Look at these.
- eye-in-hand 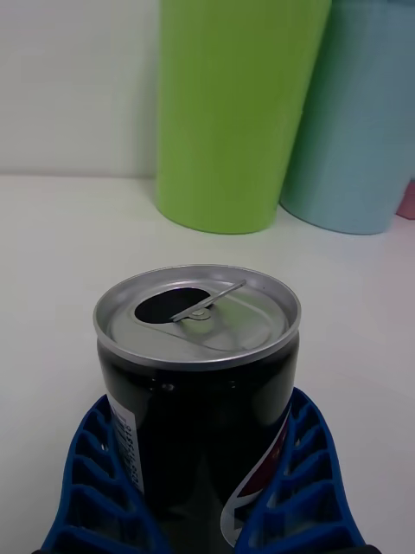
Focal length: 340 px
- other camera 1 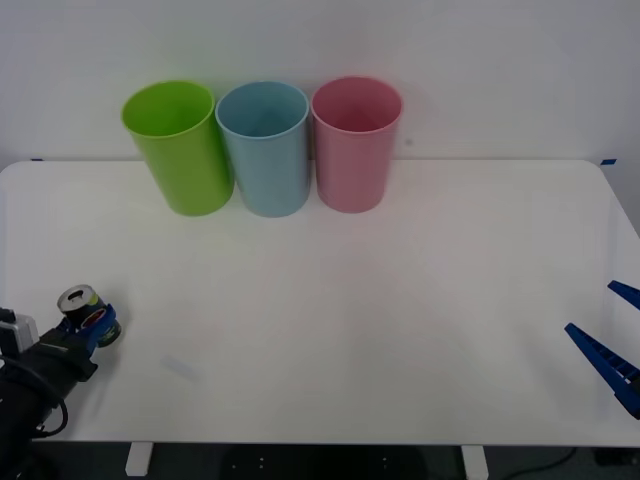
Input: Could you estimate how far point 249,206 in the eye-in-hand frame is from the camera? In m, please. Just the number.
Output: 0.365
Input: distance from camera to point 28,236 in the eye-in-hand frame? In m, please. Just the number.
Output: 0.331
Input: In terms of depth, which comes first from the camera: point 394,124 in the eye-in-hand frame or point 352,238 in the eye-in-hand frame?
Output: point 394,124 in the eye-in-hand frame
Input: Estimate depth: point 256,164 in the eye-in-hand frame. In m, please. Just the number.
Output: 0.338
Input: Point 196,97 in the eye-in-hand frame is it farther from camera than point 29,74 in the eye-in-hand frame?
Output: No
